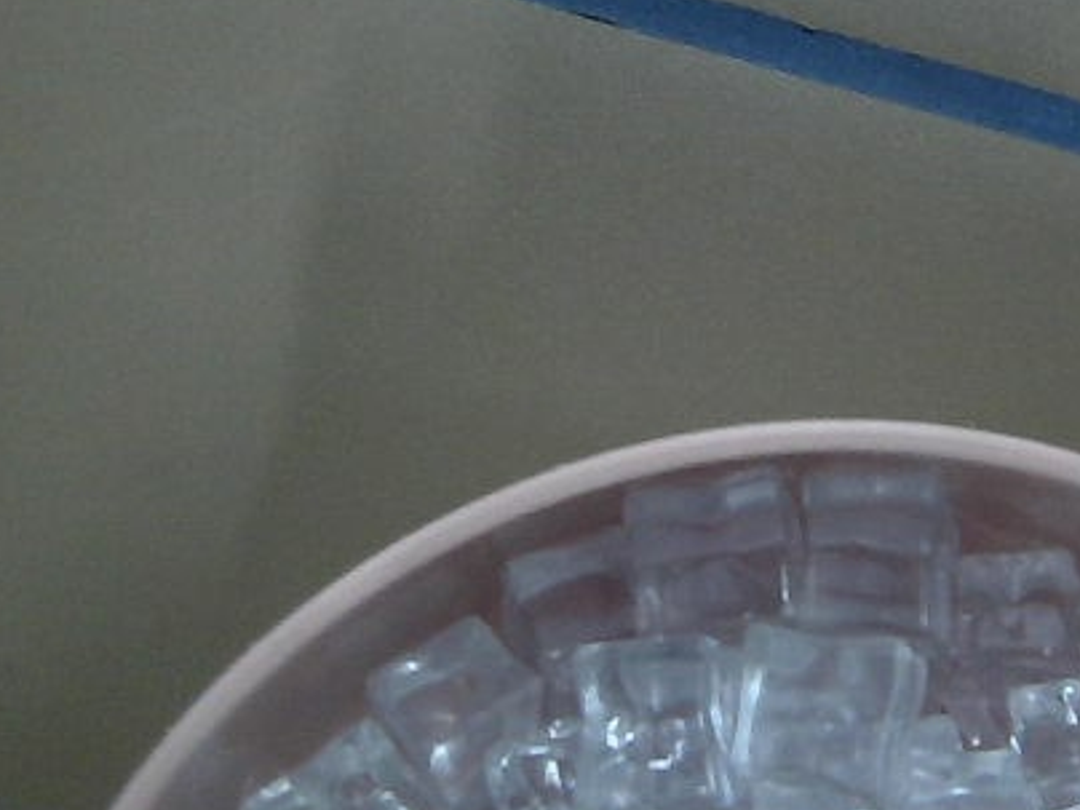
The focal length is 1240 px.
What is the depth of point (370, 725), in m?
0.196
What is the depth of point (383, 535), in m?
0.241
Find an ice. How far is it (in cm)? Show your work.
Pixel: (458, 693)
Edge pixels: (411, 756), (520, 665)
Size in pixels = √((520 − 411)² + (756 − 665)²) = 142 px
True size ≈ 2.3 cm
Depth = focal length × true size ÷ size in pixels = 1240 × 2.3 ÷ 142 = 20.1 cm
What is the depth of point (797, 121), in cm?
24.2
